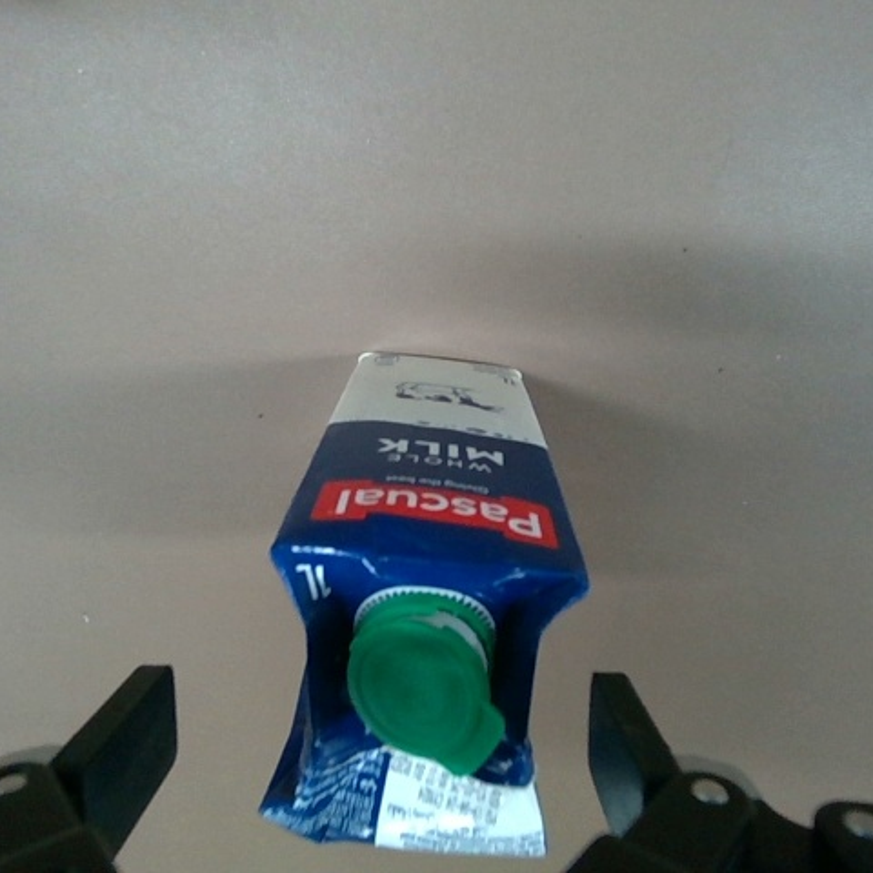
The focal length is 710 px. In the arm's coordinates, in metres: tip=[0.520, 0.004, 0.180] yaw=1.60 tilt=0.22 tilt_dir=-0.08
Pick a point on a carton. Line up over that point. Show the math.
Carton: at (433, 508)
Where the gripper would land: (383, 710)
Error right in the picture ≈ 0.012 m
Error up in the picture ≈ 0.044 m
Picture right, in the arm's axes = (cos(yaw), sin(yaw)) = (cos(1.60), sin(1.60)) = (-0.029, 1.000)
Picture up, in the arm's axes = (-sin(yaw), cos(yaw)) = (-1.000, -0.029)
Move = error right × picture right + error up × picture up = 0.012 × (-0.029, 1.000) + 0.044 × (-1.000, -0.029) = (-0.044, 0.011) m
Goal = tip + move = (0.520, 0.004) + (-0.044, 0.011) = (0.476, 0.015) m
Distance to move = √((-0.044)² + 0.011²) = 0.045 m
Already lined up (within 0.02 m)? 0.045 ≥ 0.02, so no
